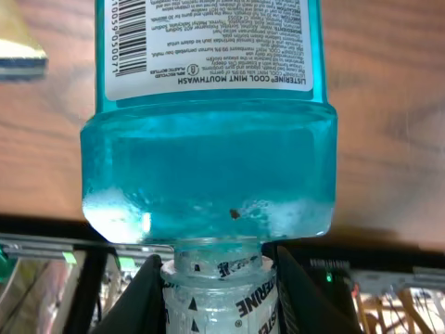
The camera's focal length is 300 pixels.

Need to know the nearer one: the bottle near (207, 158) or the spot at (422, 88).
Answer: The bottle near (207, 158)
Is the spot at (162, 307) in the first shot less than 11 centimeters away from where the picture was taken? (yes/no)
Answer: Yes
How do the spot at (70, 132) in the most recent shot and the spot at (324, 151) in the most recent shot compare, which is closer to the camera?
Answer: The spot at (324, 151) in the most recent shot
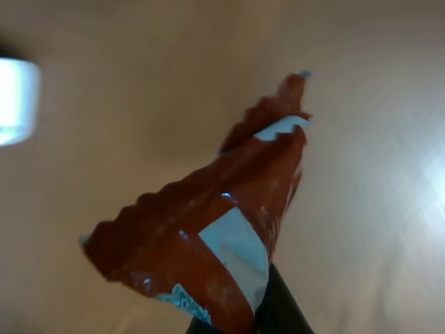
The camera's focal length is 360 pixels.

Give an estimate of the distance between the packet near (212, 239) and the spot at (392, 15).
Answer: 23.6 centimeters
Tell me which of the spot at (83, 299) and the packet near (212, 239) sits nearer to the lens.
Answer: The packet near (212, 239)
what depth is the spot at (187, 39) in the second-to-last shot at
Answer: 8.0 centimeters
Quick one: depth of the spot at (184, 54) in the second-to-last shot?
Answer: 8.0 centimeters
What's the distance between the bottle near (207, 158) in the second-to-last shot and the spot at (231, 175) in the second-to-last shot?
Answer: 0.8 centimeters
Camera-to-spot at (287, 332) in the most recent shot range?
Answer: 6.0 centimeters
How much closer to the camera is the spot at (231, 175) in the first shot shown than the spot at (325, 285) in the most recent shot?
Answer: 26.0 centimeters
